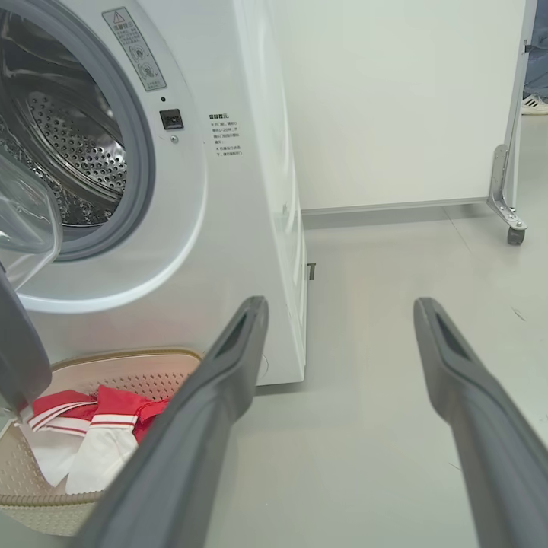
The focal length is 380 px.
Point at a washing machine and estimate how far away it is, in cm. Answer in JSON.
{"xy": [115, 93], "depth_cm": 34.4}
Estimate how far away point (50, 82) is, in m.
0.59
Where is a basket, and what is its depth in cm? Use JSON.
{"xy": [0, 480], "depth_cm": 40.8}
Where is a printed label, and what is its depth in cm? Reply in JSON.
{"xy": [226, 138], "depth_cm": 36.3}
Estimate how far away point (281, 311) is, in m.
0.48
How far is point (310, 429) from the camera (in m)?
0.52
